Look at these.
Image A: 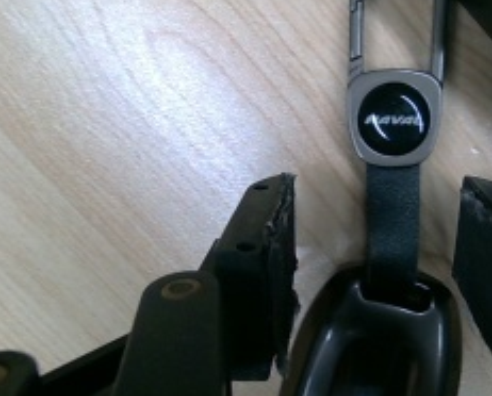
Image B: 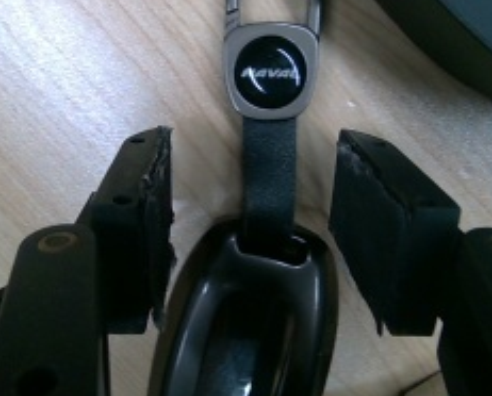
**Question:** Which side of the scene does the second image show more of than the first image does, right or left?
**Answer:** right

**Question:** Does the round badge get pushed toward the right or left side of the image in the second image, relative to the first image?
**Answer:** left

